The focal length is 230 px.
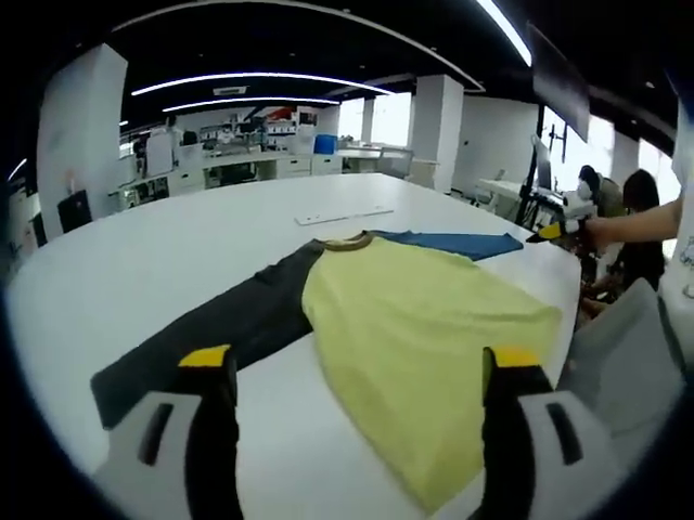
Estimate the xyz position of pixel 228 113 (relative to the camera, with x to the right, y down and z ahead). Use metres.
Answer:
(-3.616, -3.988, 4.775)

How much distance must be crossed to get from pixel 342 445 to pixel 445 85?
5109 millimetres

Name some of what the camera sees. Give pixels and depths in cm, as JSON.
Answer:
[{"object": "wide white bench", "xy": [163, 260], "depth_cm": 34.3}, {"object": "long-sleeved cloth garment", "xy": [423, 336], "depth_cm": 25.4}, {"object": "thin white strip", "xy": [344, 215], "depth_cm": 61.4}]

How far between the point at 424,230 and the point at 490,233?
0.237 meters

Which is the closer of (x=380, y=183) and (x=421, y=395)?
(x=421, y=395)

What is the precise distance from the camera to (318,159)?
2.420m

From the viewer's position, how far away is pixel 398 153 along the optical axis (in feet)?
9.144

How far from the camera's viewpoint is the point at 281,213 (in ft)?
1.948

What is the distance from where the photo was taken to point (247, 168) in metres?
2.898

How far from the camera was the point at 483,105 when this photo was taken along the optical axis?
390.4 centimetres

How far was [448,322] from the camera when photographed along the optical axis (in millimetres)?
276

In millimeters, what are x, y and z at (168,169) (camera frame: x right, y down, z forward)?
(-1813, -823, 1530)

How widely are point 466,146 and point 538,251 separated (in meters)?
5.231

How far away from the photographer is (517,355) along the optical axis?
80mm

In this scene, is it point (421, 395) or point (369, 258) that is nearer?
point (421, 395)

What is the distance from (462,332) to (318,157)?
8.294 ft

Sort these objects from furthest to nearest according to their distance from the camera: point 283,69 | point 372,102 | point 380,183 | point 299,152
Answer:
point 372,102, point 283,69, point 299,152, point 380,183

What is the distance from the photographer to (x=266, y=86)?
15.053ft
